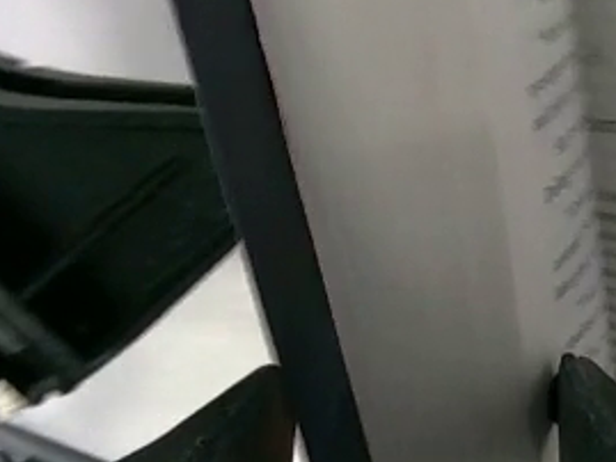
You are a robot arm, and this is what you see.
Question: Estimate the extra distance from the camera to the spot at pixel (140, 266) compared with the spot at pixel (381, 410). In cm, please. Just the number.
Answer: 7.7

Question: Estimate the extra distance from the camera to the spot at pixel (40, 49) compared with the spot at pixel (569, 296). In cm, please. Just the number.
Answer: 22.1

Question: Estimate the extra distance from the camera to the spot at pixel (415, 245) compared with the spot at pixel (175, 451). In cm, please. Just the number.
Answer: 2.6

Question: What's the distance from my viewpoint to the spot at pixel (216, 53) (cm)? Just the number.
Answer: 11.2

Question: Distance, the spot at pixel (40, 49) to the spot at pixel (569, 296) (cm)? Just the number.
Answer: 28.2

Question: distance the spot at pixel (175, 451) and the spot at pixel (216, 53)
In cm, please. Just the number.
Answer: 4.7

